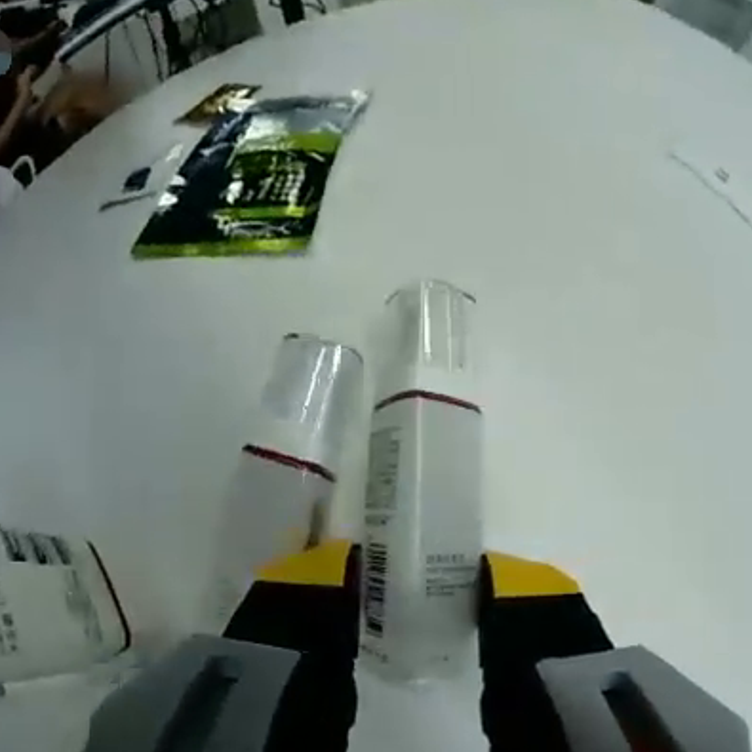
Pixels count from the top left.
For the white bottle at pixel (425, 442), the width is 3.1 cm.
From the lens, the green packet is about 19.4 cm away.
